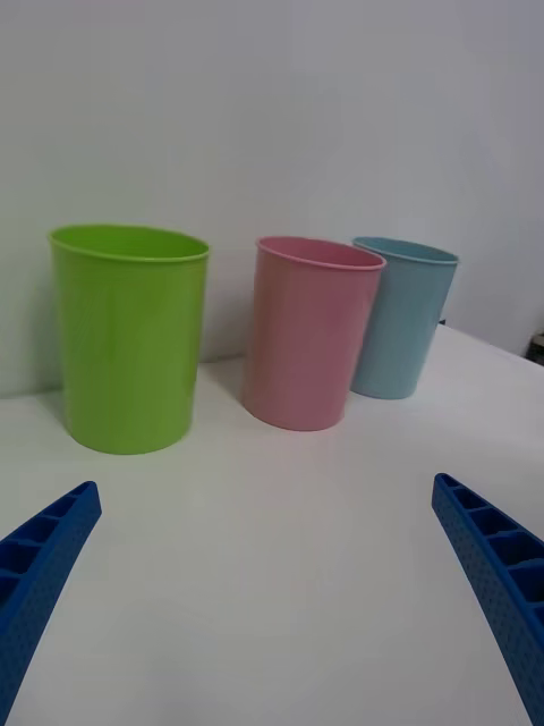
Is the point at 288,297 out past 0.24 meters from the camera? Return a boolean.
True

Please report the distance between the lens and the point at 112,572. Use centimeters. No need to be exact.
36 centimeters

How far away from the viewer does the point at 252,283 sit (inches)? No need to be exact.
28 inches

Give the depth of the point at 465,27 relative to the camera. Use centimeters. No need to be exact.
74 centimeters

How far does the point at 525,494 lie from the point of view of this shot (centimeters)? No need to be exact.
51 centimeters

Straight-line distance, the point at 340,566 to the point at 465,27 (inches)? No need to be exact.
34 inches

